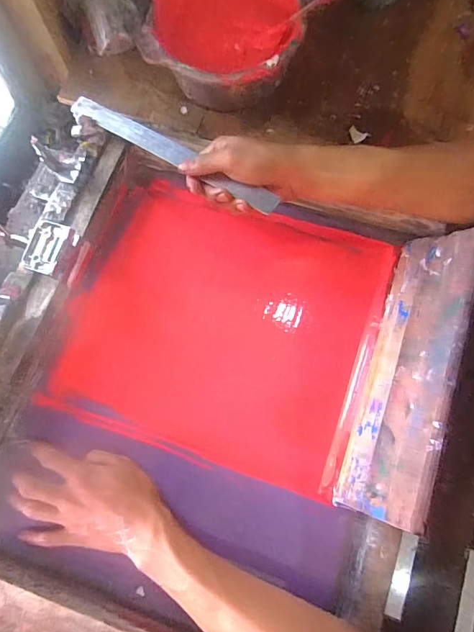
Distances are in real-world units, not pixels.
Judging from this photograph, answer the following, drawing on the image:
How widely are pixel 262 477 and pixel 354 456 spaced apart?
0.103 m

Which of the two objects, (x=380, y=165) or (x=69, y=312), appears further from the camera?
(x=69, y=312)

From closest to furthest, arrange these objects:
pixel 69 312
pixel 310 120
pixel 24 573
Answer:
pixel 24 573, pixel 69 312, pixel 310 120

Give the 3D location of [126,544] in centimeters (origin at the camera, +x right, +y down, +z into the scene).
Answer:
(-10.6, 21.8, 37.7)

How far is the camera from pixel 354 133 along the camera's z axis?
1.816 feet

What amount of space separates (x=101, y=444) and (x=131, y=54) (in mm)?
541

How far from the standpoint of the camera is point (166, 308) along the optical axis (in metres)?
0.497

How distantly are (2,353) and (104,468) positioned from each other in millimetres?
170

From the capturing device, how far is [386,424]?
1.283ft

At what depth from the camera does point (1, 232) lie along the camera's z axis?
0.468 metres

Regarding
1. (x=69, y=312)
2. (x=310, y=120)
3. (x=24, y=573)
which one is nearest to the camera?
(x=24, y=573)

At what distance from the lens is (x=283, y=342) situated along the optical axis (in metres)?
0.495

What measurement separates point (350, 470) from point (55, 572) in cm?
31.8

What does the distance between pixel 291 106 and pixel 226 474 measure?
0.480 meters

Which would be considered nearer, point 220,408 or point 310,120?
point 220,408

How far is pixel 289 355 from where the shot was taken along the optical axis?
490mm

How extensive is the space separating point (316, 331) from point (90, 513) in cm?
31.8

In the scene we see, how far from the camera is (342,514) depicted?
41.0 centimetres

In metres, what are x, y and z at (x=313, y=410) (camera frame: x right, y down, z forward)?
(0.090, 0.111, 0.463)

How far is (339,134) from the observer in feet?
1.845

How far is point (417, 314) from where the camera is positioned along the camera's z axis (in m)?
0.422

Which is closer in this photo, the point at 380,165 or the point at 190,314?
the point at 380,165

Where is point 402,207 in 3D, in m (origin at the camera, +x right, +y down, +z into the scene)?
(0.183, -0.118, 0.448)
